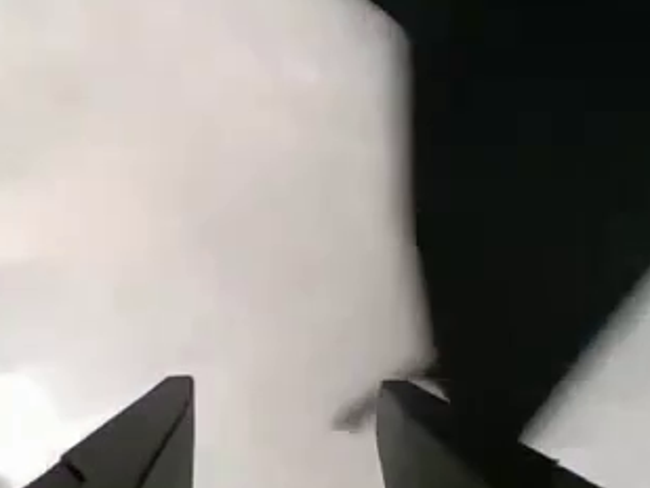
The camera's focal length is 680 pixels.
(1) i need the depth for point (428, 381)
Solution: 22.3 centimeters.
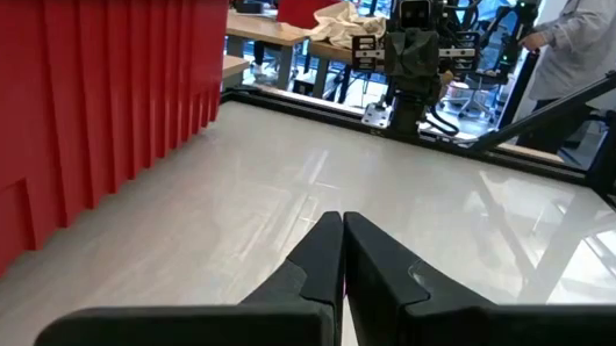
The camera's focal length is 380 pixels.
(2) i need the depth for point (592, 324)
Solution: 3.5 centimeters.
